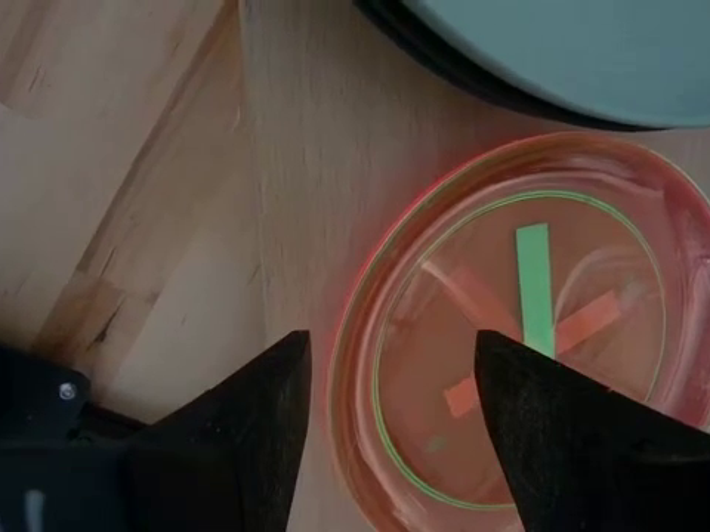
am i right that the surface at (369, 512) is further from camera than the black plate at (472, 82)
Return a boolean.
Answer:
True
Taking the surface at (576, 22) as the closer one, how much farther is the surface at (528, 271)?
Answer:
0.054 m
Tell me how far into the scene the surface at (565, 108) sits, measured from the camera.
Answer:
0.106 m
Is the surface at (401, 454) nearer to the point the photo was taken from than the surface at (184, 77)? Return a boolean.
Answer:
True
